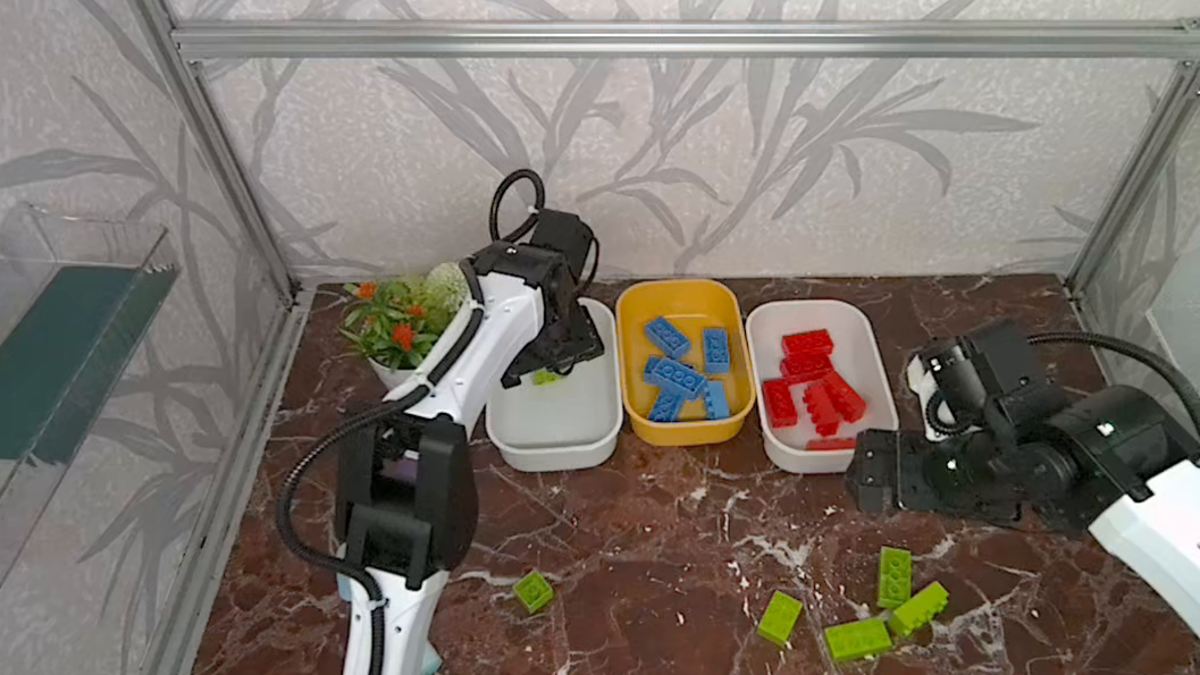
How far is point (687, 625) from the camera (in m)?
0.90
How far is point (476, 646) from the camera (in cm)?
88.8
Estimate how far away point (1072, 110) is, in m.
1.06
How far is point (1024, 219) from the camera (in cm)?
119.6
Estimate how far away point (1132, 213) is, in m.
1.14
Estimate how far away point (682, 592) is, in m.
0.93
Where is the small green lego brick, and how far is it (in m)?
(782, 614), 0.901 m
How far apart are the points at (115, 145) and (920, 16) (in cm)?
90.4
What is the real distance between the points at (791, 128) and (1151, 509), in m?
0.73
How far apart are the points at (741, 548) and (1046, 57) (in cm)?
69.5
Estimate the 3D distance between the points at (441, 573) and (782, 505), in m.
0.48
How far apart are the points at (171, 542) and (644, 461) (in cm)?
57.4
